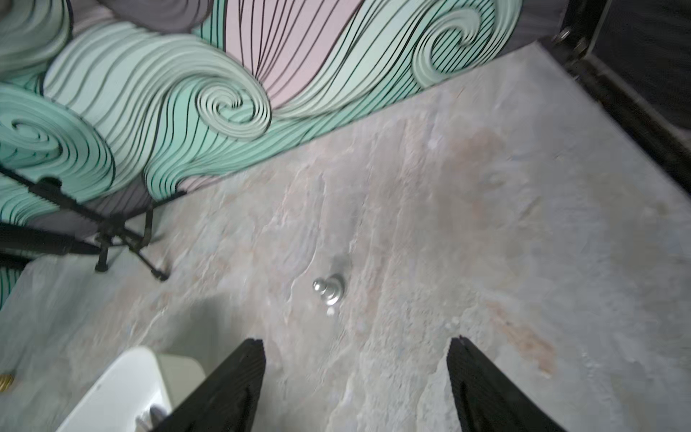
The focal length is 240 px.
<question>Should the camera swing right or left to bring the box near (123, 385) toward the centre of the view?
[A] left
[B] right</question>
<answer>[A] left</answer>
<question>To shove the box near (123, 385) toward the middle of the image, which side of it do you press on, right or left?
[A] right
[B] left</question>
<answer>[B] left</answer>
